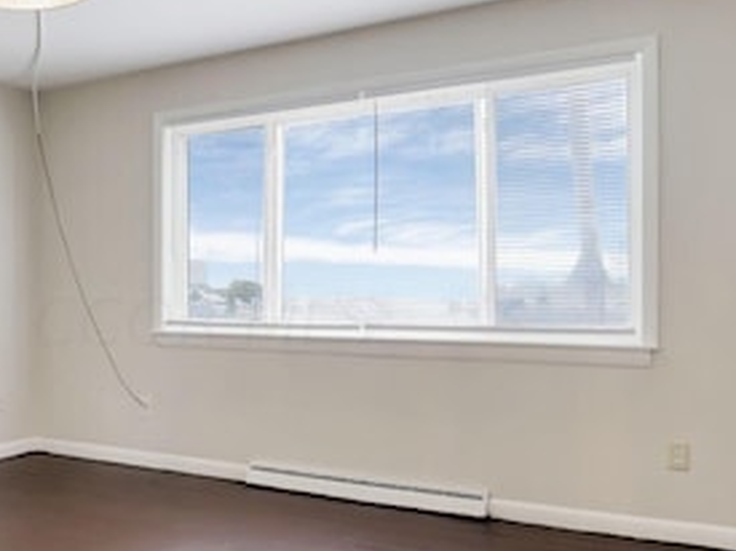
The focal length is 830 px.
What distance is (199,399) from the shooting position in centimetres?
457

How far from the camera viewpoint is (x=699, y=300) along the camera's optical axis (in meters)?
3.61

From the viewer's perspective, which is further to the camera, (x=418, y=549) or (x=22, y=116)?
(x=22, y=116)

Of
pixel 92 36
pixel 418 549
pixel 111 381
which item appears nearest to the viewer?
pixel 418 549

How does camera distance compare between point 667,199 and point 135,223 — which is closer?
point 667,199

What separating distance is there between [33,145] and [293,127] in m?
1.77

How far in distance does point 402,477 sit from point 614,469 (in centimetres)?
93

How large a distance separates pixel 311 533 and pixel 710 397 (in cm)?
168

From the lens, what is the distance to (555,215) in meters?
3.90

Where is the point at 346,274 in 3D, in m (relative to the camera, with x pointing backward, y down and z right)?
(-4.37, 0.00, -0.13)

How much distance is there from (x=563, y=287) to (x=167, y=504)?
2.09 meters

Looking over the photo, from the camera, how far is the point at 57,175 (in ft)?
16.5

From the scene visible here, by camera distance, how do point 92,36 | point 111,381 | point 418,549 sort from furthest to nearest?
point 111,381 > point 92,36 > point 418,549

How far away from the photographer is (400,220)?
4.24 m

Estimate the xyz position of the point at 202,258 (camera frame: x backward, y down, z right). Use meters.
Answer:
(-4.78, -0.10, -0.99)

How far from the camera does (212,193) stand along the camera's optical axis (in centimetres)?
477

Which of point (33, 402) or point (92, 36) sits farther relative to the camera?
point (33, 402)

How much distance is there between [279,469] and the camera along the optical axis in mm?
4287

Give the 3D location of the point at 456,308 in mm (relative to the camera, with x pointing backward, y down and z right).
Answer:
(-4102, 167, 389)

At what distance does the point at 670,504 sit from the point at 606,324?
30.3 inches

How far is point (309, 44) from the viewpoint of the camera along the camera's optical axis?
4.39m

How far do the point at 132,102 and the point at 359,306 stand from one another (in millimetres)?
1880

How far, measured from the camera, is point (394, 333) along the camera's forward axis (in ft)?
13.8
